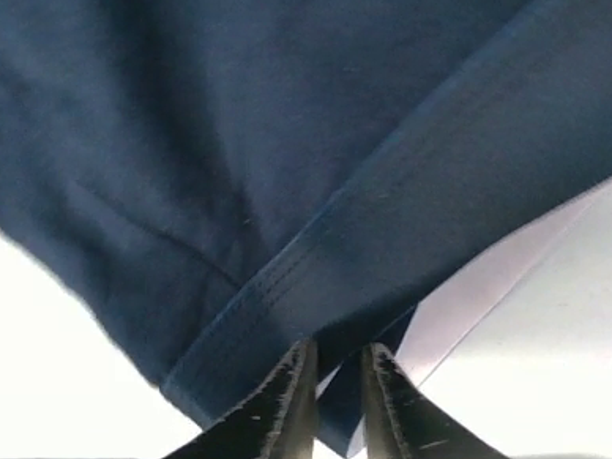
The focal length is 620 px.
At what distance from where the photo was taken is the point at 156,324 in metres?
0.156

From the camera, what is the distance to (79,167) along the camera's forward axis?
15.8 centimetres

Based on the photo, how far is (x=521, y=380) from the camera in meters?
0.144

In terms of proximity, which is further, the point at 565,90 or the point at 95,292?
the point at 95,292

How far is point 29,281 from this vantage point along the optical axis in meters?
0.196

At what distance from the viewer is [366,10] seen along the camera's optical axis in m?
0.128

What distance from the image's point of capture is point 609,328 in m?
0.133

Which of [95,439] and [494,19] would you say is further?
[95,439]

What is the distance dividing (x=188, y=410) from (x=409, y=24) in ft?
0.347

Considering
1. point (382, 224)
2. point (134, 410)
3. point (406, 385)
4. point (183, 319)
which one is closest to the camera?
point (406, 385)

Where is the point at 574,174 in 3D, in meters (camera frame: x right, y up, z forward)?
(0.053, 0.011, 0.120)

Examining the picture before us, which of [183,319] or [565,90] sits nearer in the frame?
[565,90]

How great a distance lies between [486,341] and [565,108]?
58mm

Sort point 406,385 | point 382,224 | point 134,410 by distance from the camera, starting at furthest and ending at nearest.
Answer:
point 134,410 > point 382,224 > point 406,385

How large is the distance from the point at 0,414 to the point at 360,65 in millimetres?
180

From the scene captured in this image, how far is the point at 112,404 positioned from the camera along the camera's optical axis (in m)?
0.198

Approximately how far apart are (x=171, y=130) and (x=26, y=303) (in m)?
0.090

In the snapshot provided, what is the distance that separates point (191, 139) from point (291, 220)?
0.030 meters

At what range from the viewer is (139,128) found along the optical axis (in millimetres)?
149

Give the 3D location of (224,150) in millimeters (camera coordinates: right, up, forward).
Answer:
(-19, 18, 147)

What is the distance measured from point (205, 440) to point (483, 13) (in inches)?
3.67

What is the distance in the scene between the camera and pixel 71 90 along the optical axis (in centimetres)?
15.3

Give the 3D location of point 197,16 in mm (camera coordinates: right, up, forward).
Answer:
(-23, 46, 141)
